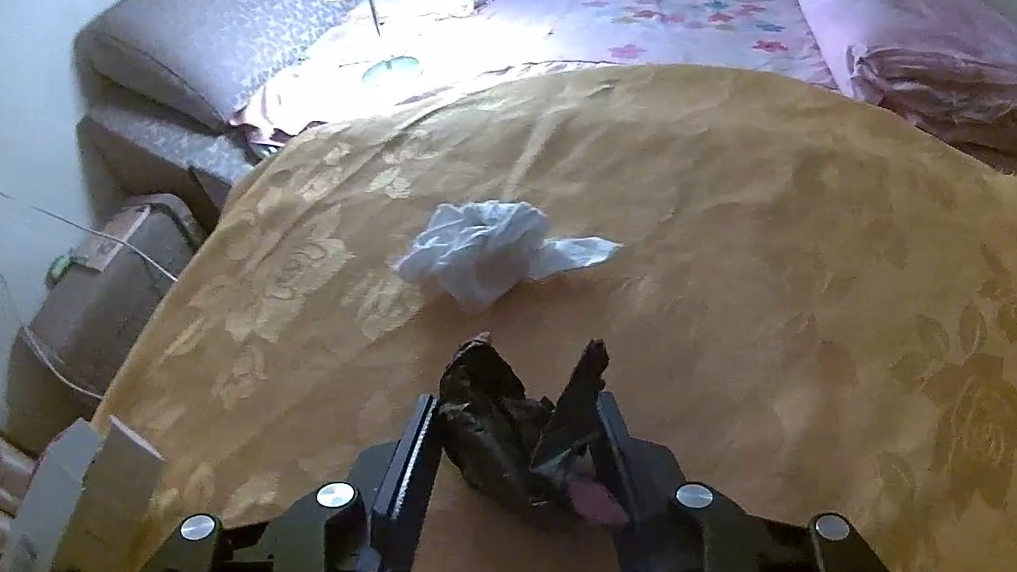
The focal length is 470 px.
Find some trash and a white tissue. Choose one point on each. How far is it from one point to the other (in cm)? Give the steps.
Trash: pixel (518, 448), depth ≈ 10.4 cm
White tissue: pixel (475, 248), depth ≈ 15.3 cm
Offset across the image ≈ 5.2 cm
Depth offset = 15.3 − 10.4 = 4.9 cm
Distance = √(offset across the image² + depth offset²) = √(5.2² + 4.9²) = 7.1 cm
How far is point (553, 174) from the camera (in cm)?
21.4
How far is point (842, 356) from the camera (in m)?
0.130
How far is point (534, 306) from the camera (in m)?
0.167
